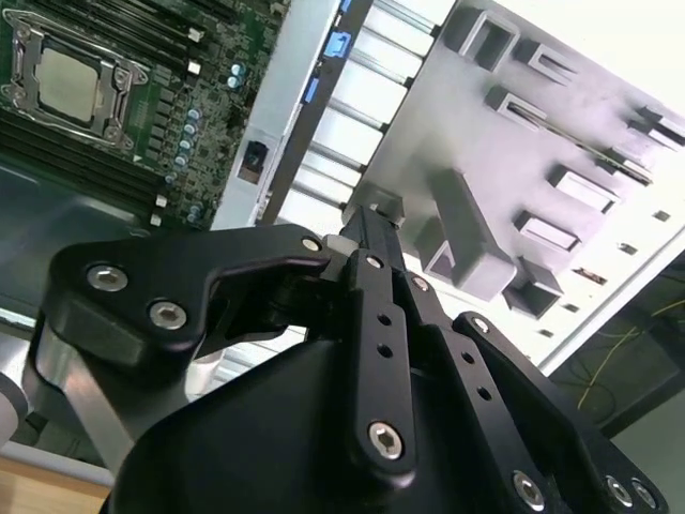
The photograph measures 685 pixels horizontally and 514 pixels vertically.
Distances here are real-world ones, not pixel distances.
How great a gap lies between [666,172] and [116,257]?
433 mm

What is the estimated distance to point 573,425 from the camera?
9.1 cm

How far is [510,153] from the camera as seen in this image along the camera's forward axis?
34.8cm

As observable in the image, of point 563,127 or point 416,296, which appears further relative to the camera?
point 563,127

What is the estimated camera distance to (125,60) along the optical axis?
308 millimetres

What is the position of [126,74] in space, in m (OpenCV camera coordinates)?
(-0.158, -0.133, 0.311)

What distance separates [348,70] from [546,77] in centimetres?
14.9

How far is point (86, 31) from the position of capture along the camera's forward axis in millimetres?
298

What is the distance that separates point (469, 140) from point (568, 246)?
0.139 metres

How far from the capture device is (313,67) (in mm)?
169

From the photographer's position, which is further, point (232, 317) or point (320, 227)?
point (320, 227)

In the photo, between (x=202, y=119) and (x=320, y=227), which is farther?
(x=320, y=227)

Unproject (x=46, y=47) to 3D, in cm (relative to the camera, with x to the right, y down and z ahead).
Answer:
(-21.2, -14.9, 30.2)

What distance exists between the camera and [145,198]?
0.367 m

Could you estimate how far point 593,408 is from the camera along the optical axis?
1751mm

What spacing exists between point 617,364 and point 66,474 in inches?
70.81

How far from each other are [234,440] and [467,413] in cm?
4.2

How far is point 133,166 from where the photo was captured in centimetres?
35.3

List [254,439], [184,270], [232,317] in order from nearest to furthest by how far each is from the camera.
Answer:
1. [254,439]
2. [184,270]
3. [232,317]

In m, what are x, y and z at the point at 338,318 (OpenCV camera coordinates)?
(-0.001, 0.016, 0.104)

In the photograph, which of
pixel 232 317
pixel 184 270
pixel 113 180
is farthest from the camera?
pixel 113 180

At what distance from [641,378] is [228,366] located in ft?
5.889

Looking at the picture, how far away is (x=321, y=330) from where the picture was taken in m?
0.111
